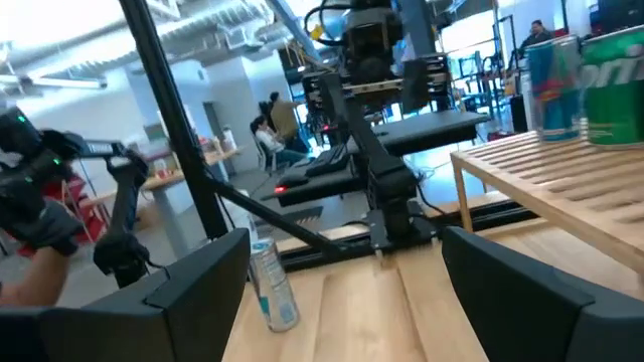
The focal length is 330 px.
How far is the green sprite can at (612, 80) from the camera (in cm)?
34.2
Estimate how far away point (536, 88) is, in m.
0.44
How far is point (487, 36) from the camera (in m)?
4.28
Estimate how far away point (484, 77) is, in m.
4.38
